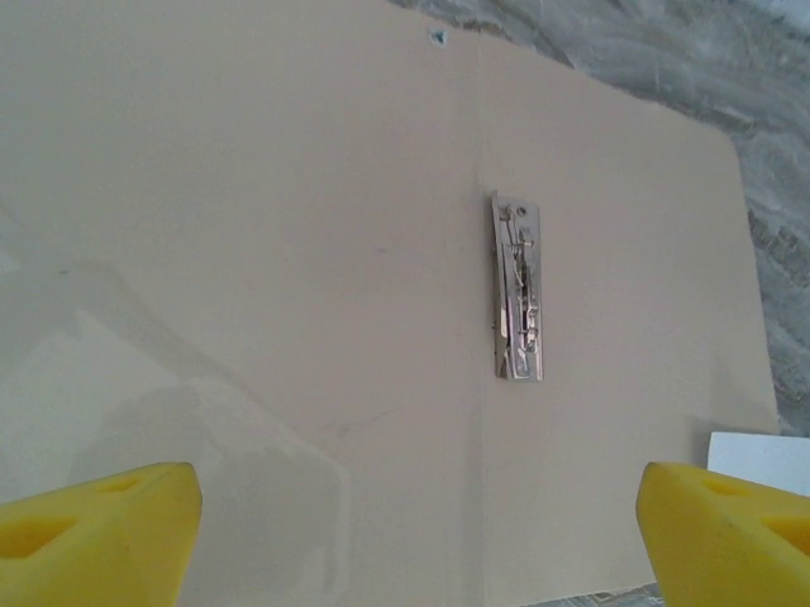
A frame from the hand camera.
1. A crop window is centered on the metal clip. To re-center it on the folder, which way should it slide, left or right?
Left
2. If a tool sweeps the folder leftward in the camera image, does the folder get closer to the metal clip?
No
